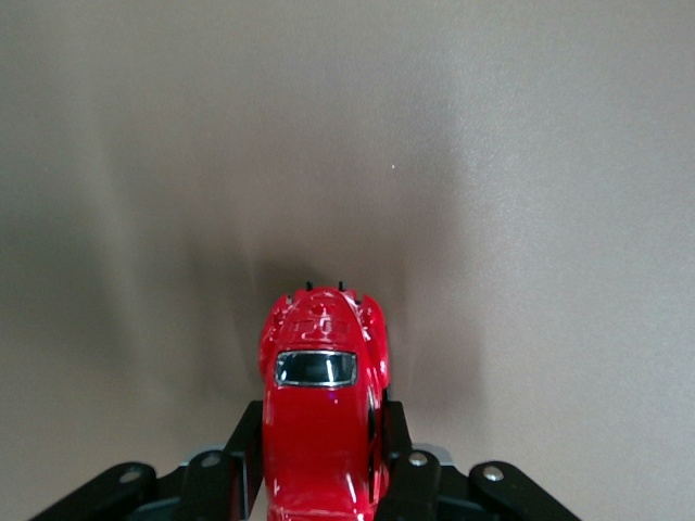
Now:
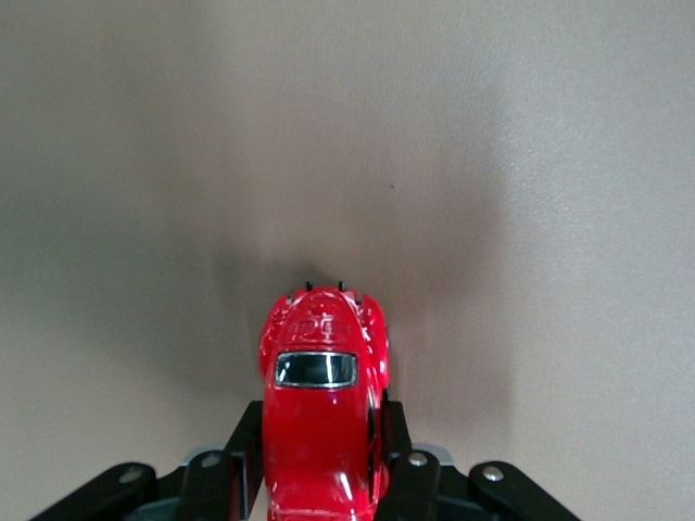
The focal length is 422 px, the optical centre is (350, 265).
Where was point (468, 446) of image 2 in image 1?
hidden
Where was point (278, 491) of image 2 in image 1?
moved
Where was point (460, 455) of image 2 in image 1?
hidden
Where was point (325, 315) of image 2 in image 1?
moved
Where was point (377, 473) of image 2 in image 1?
moved
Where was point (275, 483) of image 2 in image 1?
moved
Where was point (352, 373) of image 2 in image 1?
moved
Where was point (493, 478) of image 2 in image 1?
on the gripper
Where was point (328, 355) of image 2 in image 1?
moved
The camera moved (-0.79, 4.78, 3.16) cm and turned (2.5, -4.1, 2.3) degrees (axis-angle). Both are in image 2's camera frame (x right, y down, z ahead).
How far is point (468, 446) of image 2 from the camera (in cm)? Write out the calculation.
In image 1: hidden, so can't triangulate
Depth by eye ≈ 16.5 cm
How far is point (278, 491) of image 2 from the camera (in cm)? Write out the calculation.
In image 1: it moved, so can't triangulate
Depth by eye ≈ 12.2 cm
